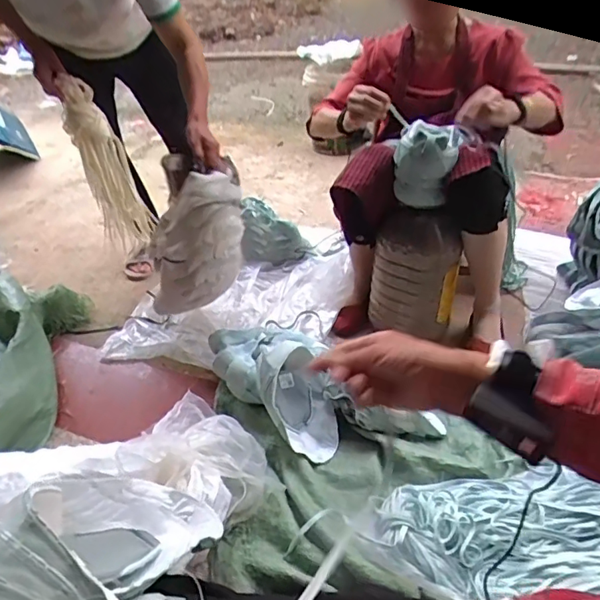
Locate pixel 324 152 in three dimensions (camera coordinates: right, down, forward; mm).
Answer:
(132, -800, 2728)

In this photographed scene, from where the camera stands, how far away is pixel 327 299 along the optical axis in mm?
1352

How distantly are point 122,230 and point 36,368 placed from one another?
65.9 cm

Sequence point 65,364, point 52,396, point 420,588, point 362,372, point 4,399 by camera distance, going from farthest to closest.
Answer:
point 65,364 → point 52,396 → point 4,399 → point 420,588 → point 362,372

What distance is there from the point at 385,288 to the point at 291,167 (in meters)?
1.666

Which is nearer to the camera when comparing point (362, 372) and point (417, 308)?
point (362, 372)

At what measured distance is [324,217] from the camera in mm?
2098

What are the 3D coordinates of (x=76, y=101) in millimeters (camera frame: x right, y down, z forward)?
(-622, -554, 1397)

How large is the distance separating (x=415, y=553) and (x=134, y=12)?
4.904ft

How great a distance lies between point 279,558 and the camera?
0.771m

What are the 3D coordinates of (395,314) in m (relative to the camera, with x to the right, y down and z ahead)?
(0.230, 0.034, 1.201)

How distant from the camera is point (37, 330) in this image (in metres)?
1.147

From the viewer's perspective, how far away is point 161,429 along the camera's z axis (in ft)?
2.905

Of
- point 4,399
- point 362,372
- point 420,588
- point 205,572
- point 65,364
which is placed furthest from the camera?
point 65,364

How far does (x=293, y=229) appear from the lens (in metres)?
1.594

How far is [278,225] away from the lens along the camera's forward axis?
5.169 feet

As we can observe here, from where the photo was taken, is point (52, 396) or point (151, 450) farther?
point (52, 396)

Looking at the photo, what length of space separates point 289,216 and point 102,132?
2.589ft

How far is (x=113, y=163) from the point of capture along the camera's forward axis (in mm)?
1521

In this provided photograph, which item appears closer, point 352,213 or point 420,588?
point 420,588

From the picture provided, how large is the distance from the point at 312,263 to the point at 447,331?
1.603 ft

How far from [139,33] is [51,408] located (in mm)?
1055

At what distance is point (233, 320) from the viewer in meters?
1.330
